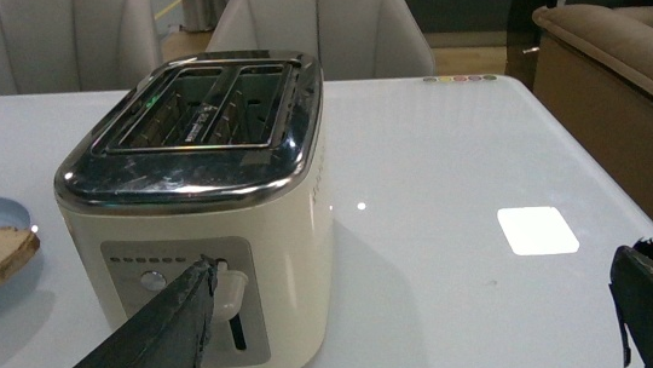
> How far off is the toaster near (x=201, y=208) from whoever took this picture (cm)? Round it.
about 25 cm
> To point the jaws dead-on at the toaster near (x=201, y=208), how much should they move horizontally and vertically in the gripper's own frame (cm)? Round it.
left: 9 cm, then down: 8 cm
